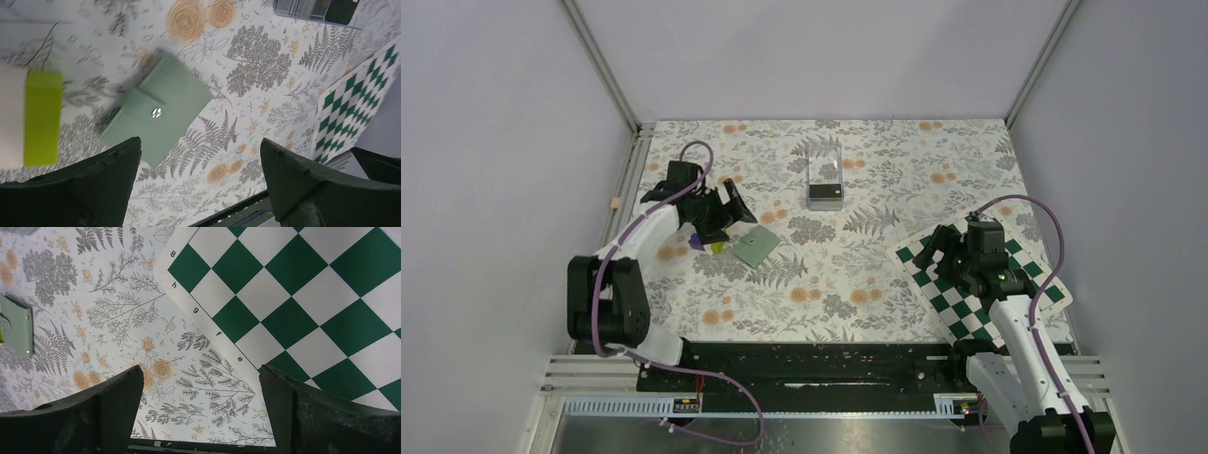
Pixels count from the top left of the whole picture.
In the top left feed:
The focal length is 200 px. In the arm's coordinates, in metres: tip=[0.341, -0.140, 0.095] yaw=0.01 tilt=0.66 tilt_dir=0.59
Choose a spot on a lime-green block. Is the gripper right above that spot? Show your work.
Lime-green block: at (42, 118)
Spot straight below the gripper: (162, 106)
Error right in the picture ≈ -0.090 m
Error up in the picture ≈ 0.022 m, after correcting for the viewing angle (in raw pixels, the point is below the landing spot)
Picture right, in the arm's axes = (cos(yaw), sin(yaw)) = (cos(0.01), sin(0.01)) = (1.000, 0.010)
Picture up, in the arm's axes = (-sin(yaw), cos(yaw)) = (-0.010, 1.000)
Move = error right × picture right + error up × picture up = -0.090 × (1.000, 0.010) + 0.022 × (-0.010, 1.000) = (-0.090, 0.021) m
New position = tip + move = (0.341, -0.140) + (-0.090, 0.021) = (0.251, -0.119) m
Distance to move = √((-0.090)² + 0.021²) = 0.092 m
Lined up (within 0.02 m)? 0.092 ≥ 0.02, so no
